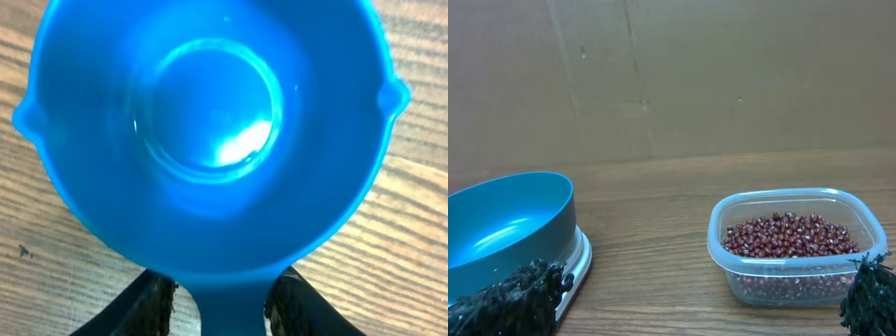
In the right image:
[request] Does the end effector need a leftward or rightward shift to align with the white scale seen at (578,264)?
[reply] left
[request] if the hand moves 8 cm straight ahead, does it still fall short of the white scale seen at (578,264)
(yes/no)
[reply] yes
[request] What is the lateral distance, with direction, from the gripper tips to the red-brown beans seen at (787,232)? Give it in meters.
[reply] 0.079 m right
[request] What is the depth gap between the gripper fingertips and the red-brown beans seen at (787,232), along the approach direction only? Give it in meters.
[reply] 0.184 m
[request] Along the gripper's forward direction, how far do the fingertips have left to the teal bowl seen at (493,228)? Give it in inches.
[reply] 9.0 in
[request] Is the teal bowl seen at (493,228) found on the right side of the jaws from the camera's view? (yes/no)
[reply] no
